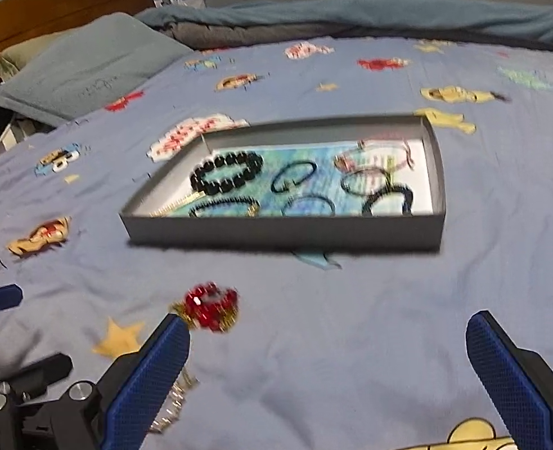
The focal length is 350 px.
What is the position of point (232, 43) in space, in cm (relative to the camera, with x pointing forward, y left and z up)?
(117.0, 18.5, 67.7)

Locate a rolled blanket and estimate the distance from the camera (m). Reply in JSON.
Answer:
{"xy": [384, 16], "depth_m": 0.978}

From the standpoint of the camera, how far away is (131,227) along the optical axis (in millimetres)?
320

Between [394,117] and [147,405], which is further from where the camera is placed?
[394,117]

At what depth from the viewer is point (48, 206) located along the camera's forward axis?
441 mm

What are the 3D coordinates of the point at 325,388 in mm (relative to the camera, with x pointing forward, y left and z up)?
(168, -24, -87)

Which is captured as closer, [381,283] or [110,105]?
[381,283]

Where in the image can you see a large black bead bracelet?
[228,171]

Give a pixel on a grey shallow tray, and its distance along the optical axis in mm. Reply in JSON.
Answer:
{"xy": [283, 231], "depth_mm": 263}

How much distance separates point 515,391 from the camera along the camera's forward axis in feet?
0.211

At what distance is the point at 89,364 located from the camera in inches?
8.52

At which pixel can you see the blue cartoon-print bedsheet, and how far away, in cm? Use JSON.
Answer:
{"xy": [525, 248], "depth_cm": 21.0}

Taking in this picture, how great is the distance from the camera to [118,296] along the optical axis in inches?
10.53

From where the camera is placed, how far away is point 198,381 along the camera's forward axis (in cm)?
19.1

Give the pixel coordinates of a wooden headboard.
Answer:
(8, 22)

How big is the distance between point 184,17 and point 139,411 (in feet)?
4.945

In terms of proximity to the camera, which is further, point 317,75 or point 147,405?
point 317,75

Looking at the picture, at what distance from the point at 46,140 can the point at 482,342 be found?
900mm

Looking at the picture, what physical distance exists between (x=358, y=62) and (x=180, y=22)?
35.05 inches

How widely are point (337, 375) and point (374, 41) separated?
1072mm

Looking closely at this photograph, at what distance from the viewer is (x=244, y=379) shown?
0.185 m

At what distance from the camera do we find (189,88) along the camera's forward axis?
0.793m
